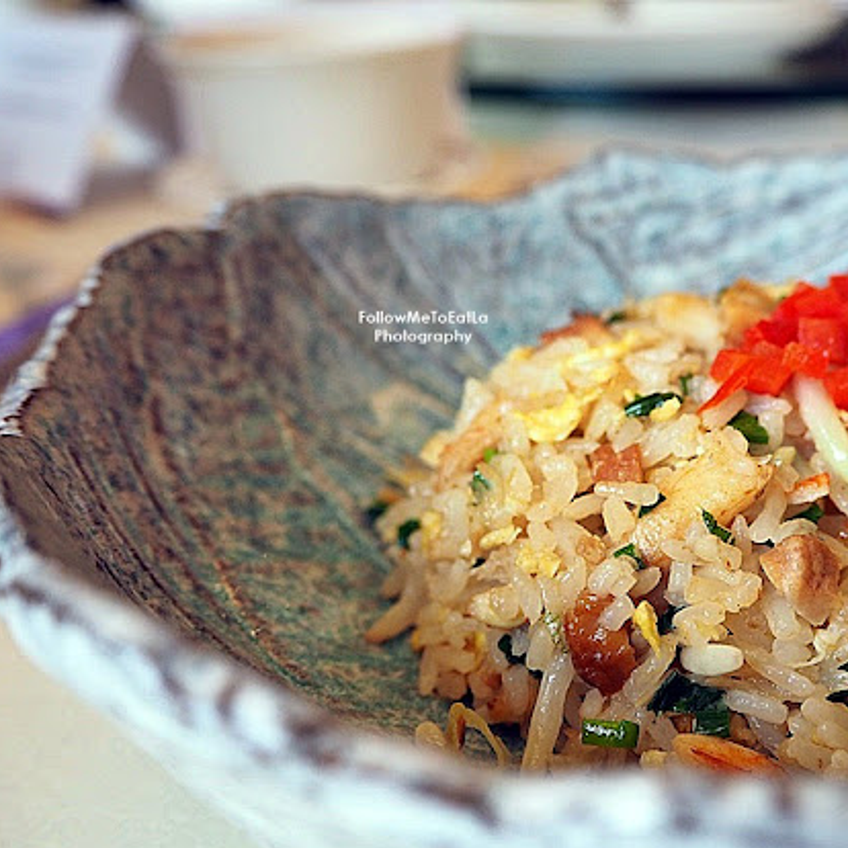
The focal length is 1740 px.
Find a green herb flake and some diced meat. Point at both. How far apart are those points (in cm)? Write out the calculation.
Green herb flake: at (685, 695), depth ≈ 22.6 cm
Diced meat: at (699, 494), depth ≈ 22.8 cm
Offset in the image plane ≈ 2.6 cm
Depth offset = 22.8 - 22.6 = 0.2 cm
Total distance = sqrt(offset in the image plane^2 + depth offset^2) = sqrt(2.6^2 + 0.2^2) = 2.6 cm
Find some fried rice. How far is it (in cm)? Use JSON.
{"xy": [748, 547], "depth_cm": 22.8}
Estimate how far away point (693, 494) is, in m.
0.228
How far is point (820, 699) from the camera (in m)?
0.222
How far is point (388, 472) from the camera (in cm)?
27.7
